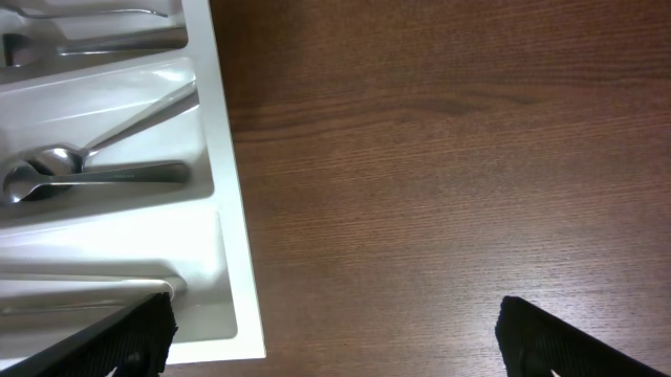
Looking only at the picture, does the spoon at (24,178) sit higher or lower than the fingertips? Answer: higher
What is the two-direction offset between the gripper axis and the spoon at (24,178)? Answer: left 273 mm; down 45 mm
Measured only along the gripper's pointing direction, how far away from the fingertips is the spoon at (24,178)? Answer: approximately 199 mm
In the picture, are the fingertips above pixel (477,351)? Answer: yes
